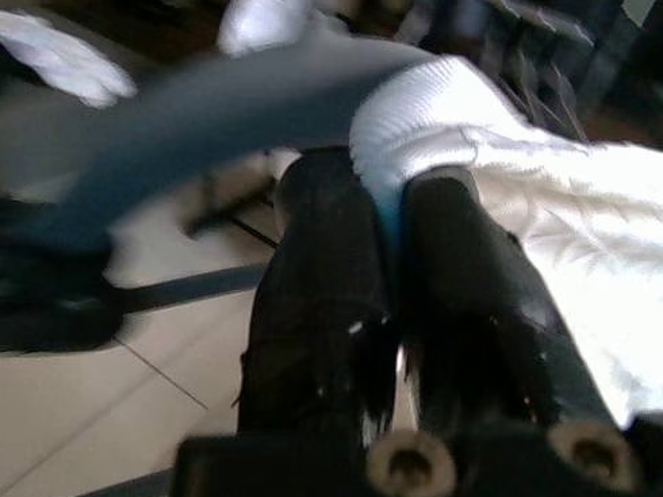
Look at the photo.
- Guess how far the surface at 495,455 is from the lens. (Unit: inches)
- The surface at 495,455 sits about 2.5 in away.
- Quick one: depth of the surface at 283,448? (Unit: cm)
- The depth is 6.3 cm.
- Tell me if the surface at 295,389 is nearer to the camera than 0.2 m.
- yes
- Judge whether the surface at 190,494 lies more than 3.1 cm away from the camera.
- yes
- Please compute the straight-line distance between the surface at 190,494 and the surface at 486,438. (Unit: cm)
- Straight line: 3.4 cm.
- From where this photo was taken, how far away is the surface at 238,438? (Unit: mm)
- Somewhere near 65 mm.
